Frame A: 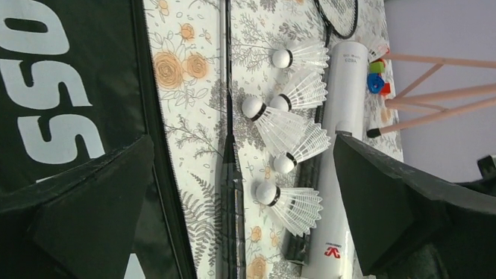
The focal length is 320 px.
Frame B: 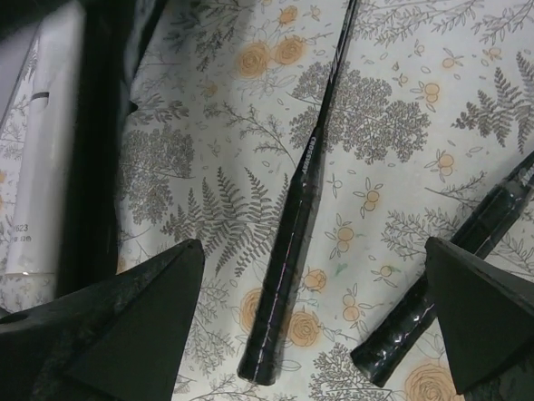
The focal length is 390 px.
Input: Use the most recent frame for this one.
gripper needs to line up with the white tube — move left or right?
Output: left
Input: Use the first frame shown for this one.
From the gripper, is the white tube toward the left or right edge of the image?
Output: right
